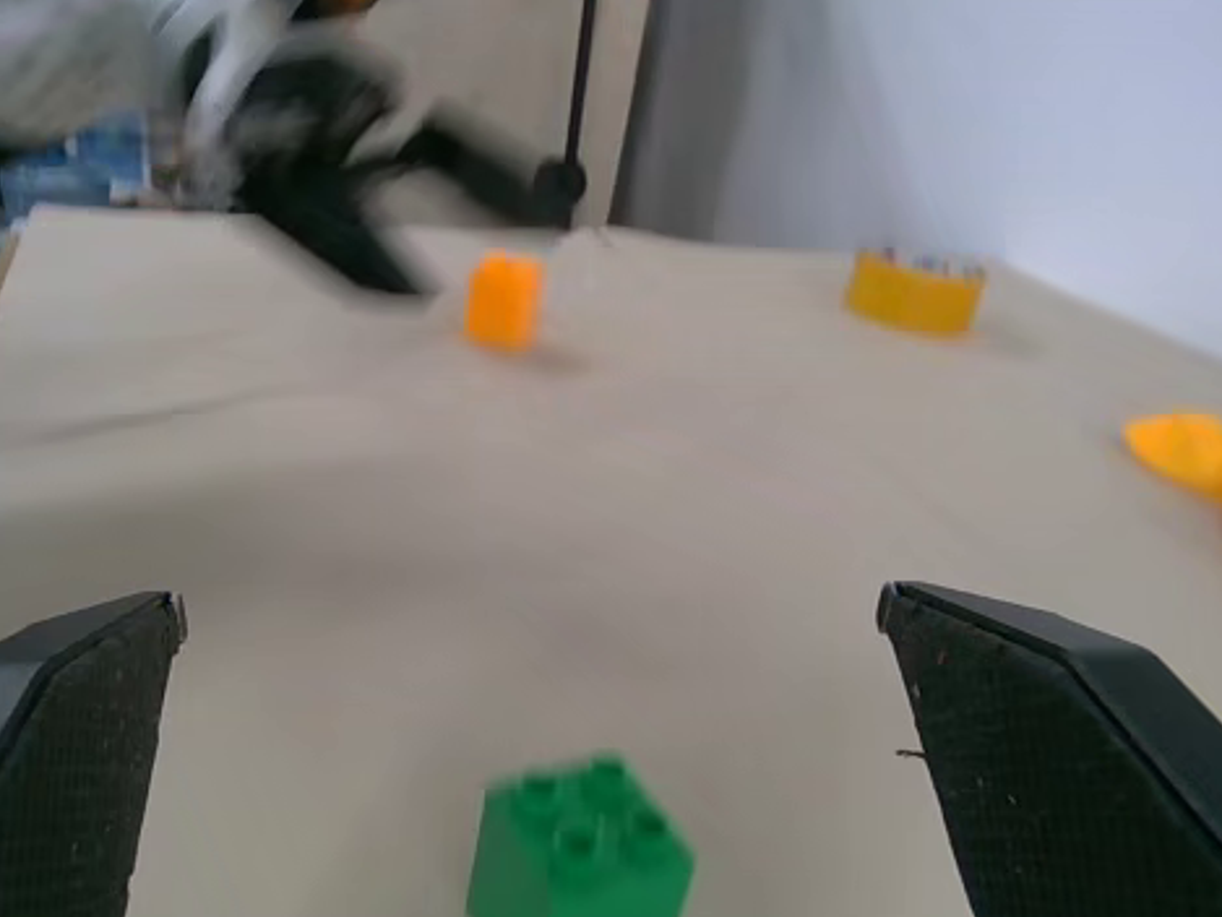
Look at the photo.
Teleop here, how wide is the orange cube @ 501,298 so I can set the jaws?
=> The orange cube @ 501,298 has a width of 3.9cm.
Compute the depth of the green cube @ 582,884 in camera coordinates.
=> The camera's distance to the green cube @ 582,884 comes out to 19.1cm.
